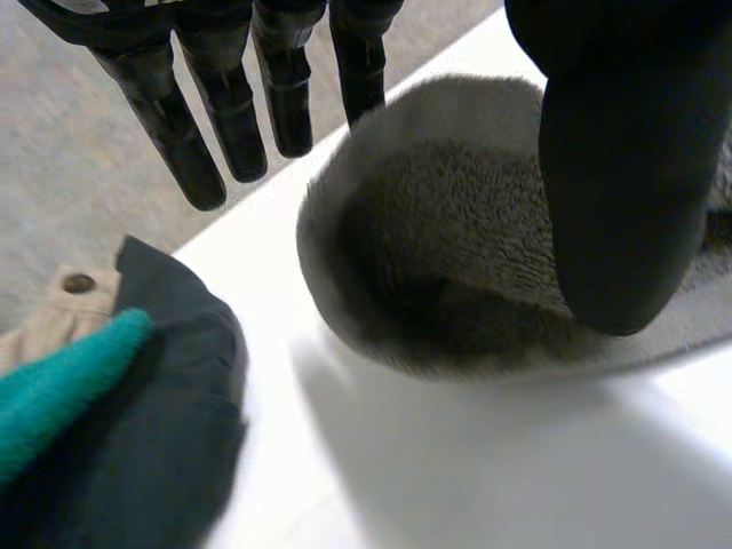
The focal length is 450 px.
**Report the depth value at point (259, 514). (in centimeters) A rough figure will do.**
16 centimeters

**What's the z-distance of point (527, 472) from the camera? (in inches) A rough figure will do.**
5 inches

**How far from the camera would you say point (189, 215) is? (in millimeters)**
625 millimeters

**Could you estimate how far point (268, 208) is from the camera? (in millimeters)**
498 millimeters

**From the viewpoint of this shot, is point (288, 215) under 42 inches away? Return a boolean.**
true

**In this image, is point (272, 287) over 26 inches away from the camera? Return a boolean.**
false

